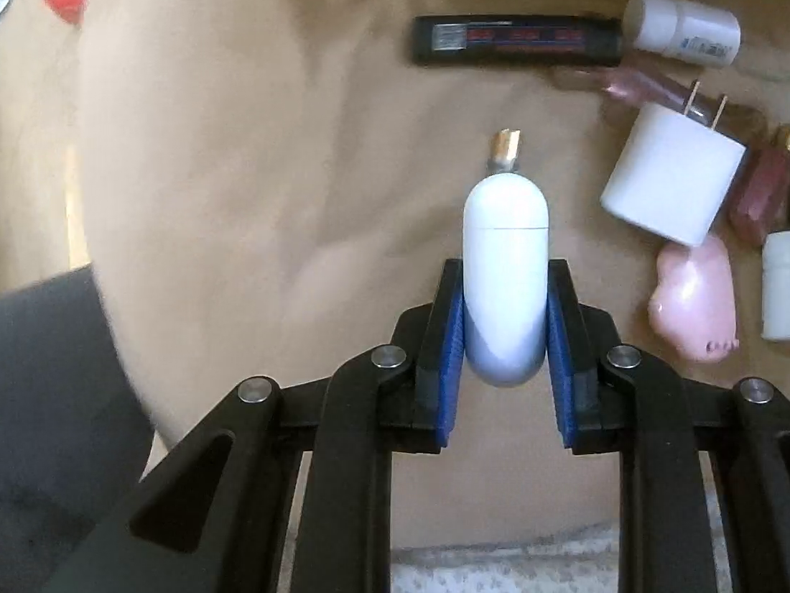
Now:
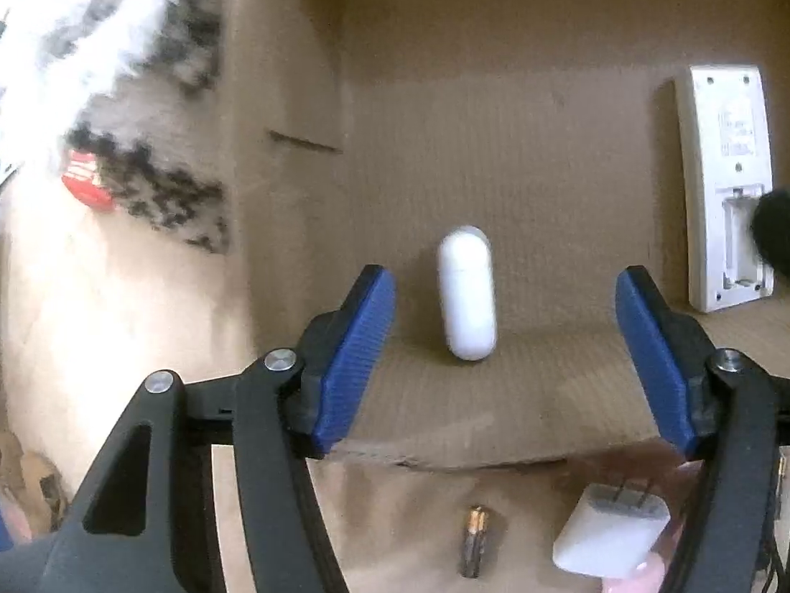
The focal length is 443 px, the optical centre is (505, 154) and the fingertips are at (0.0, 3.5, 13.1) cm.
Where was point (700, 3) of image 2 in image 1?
out of view
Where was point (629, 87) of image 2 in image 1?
out of view
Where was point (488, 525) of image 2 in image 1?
[519, 155]
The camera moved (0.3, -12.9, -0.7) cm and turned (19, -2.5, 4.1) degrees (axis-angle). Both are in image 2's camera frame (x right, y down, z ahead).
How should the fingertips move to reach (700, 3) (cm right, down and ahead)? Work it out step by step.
In image 1: out of view, so can't triangulate
Estimated depth ≈ 21.5 cm
Right of the camera ≈ 10.6 cm
Down from the camera ≈ -8.3 cm
Offset = (right, down, depth) - fingertips = (10.6, -8.3, 21.5) - (0.0, 3.5, 13.1) = (10.6, -11.8, 8.4) cm
Would closing now pinch that exact spot? no
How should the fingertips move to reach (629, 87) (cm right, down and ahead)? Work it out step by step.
In image 1: out of view, so can't triangulate
Estimated depth ≈ 20.9 cm
Right of the camera ≈ 6.0 cm
Down from the camera ≈ -3.3 cm
Offset = (right, down, depth) - fingertips = (6.0, -3.3, 20.9) - (0.0, 3.5, 13.1) = (6.0, -6.8, 7.8) cm
Would closing now pinch that exact spot? no
